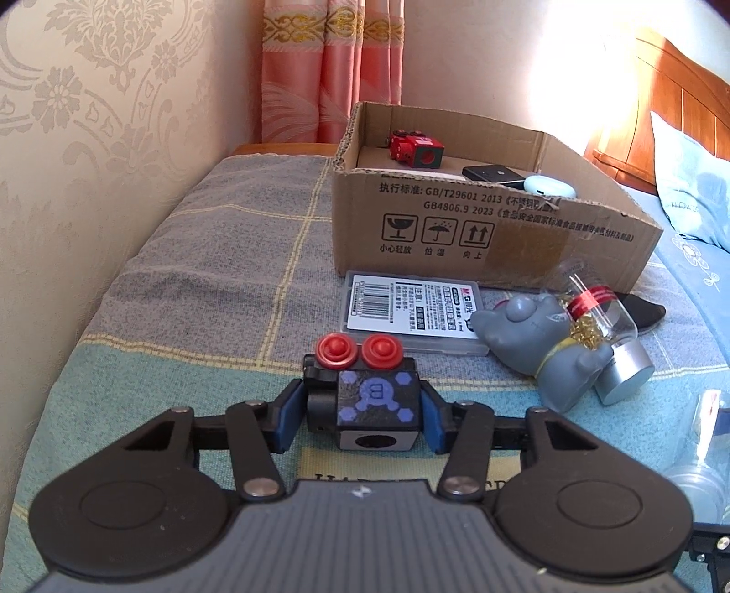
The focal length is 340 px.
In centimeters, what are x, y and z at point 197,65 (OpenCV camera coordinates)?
(-18.6, -27.5, 28.0)

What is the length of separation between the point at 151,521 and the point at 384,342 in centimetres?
11.2

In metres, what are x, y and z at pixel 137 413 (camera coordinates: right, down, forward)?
(-0.118, 0.056, 0.145)

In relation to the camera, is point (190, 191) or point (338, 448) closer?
point (338, 448)

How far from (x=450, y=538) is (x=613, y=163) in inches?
46.61

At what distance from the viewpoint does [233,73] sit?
37.0 centimetres

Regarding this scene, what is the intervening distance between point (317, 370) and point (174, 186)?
0.288m

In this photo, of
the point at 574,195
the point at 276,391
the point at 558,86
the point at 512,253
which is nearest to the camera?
the point at 276,391

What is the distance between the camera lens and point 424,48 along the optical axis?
0.787m

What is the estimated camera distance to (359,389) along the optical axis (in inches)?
5.12

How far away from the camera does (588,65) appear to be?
72.0 centimetres

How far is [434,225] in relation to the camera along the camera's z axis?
0.193 meters

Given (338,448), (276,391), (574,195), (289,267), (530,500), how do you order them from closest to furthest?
(530,500) < (338,448) < (276,391) < (289,267) < (574,195)

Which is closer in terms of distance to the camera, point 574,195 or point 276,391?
point 276,391

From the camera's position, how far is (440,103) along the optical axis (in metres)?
0.909

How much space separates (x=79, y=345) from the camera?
168 mm

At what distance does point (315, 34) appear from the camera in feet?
1.212

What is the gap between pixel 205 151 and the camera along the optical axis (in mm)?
355

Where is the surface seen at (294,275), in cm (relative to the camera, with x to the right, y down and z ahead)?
(-4.5, -2.1, 22.6)

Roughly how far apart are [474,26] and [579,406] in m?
1.082

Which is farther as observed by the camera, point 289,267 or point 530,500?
point 289,267

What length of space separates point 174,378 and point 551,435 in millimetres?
176

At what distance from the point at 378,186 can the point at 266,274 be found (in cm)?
9.8
